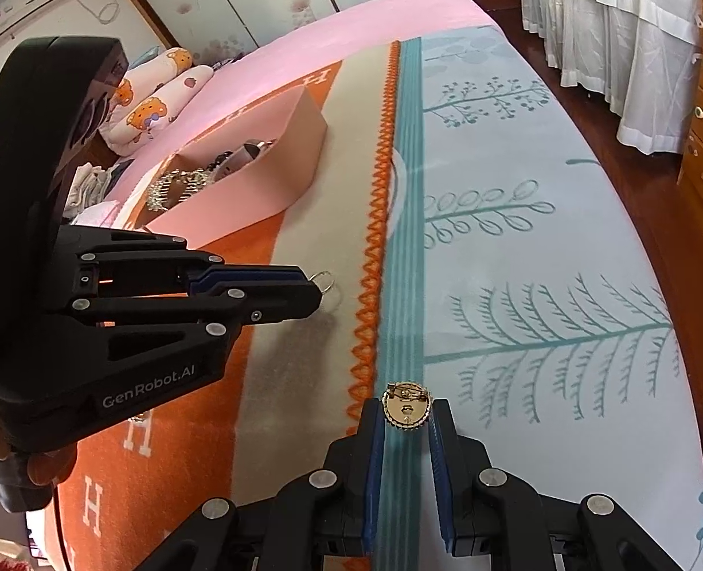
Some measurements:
Q: Of the two, pixel column 179, row 418 and pixel column 649, row 84, which one is farther back?
A: Comparing pixel column 649, row 84 and pixel column 179, row 418, the more distant object is pixel column 649, row 84.
Q: Calculate the distance from pixel column 649, row 84 to pixel column 649, row 419. I need it in millimetres.
A: Between pixel column 649, row 84 and pixel column 649, row 419, the distance is 1150mm.
Q: Pixel column 632, row 243 vs pixel column 649, row 88, which is nearer the lens?
A: When pixel column 632, row 243 and pixel column 649, row 88 are compared by distance to the camera, the closer is pixel column 632, row 243.
Q: Which sits further from the lens, pixel column 649, row 419 or pixel column 182, row 418?
A: Checking pixel column 182, row 418 against pixel column 649, row 419, the farther from the camera turns out to be pixel column 182, row 418.
Q: What depth does the camera see pixel column 673, row 378 at in millimetres?
A: The estimated depth of pixel column 673, row 378 from the camera is 92mm.
Q: Measure pixel column 649, row 88 to pixel column 673, row 378, straight line. I need it in millimetres.
A: The distance of pixel column 649, row 88 from pixel column 673, row 378 is about 1134mm.
